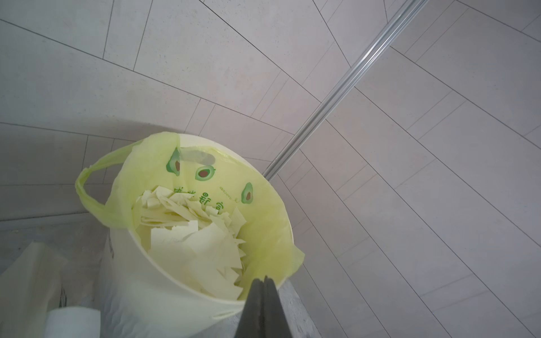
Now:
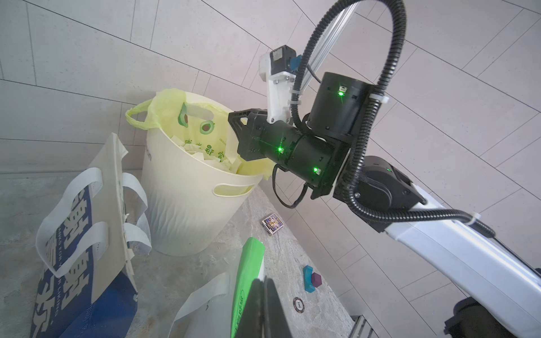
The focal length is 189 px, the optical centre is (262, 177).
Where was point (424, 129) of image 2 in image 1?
[469, 198]
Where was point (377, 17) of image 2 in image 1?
[418, 56]
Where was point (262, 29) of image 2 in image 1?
[285, 56]
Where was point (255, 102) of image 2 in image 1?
[265, 134]
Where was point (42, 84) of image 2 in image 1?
out of view
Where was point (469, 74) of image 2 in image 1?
[535, 145]
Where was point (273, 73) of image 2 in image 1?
moved
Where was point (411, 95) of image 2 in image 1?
[454, 154]
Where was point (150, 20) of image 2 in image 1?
[137, 32]
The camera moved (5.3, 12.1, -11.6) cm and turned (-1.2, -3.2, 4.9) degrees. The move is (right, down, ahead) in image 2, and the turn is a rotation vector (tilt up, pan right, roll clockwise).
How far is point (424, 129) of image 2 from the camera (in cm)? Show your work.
Same point in image 1: (469, 198)
Lens distortion: small
With the camera's turn undone = (469, 198) rotated by (1.2, 3.2, -4.9) degrees = (494, 176)
Shift in x = 494 − 424 = 70 px
Pixels from centre = 494 − 262 = 232 px
Depth = (focal length × move right − pixels from centre × move ahead) ÷ shift = (189 × 5.3 − 232 × (-11.6)) ÷ 70 = (1001.7 − (-2691.2)) ÷ 70 = 3692.9 ÷ 70 = 52.8 cm
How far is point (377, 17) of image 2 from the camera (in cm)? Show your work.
Same point in image 1: (418, 56)
Lens distortion: small, but non-square pixels can throw off triangulation
Estimated depth ≈ 57.7 cm
